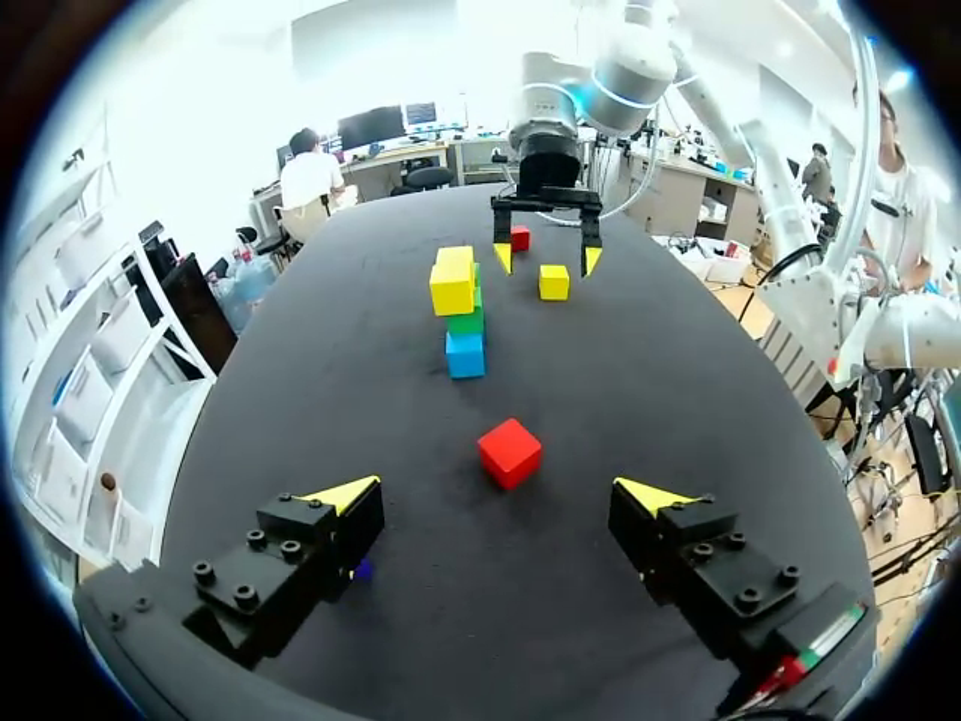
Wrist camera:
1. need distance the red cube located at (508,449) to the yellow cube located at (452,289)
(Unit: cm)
~12.1 cm
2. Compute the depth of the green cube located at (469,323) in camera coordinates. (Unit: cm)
~26.4 cm
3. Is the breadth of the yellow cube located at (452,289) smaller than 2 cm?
no
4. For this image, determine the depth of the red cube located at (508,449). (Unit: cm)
~19.4 cm
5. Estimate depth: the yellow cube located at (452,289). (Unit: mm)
~228 mm
